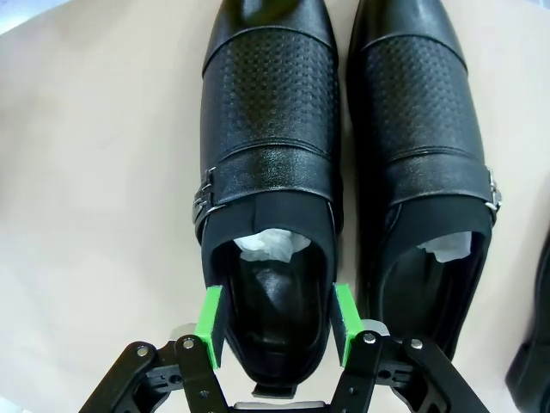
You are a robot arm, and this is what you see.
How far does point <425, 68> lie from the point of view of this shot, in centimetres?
Estimated at 14.4 cm.
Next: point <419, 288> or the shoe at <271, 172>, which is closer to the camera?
It looks like the shoe at <271, 172> is nearer.
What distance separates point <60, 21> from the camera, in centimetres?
I'd estimate 19.1 cm.
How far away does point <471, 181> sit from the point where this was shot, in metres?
Point <471, 181> sits about 0.128 m away.
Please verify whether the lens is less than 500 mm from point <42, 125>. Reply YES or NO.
YES.
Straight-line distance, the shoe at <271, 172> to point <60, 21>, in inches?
The distance is about 9.8 in.
